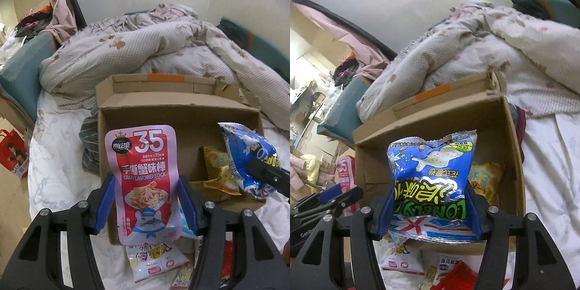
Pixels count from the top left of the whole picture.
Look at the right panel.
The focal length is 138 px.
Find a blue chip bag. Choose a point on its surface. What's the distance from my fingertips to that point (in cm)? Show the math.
Where the fingertips would meet: pixel (430, 186), depth ≈ 12.9 cm
Blue chip bag: pixel (432, 178), depth ≈ 10.1 cm
Ahead = object depth − fingertip depth = 10.1 − 12.9 = -2.8 cm
Right of the fingertips ≈ 0.1 cm
Down from the fingertips ≈ -1.4 cm
Straight-line distance = √(ahead² + right² + down²) = √((-2.8)² + 0.1² + (-1.4)²) = 3.1 cm
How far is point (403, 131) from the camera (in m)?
0.22
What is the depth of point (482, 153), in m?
0.23
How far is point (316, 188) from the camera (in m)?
1.07
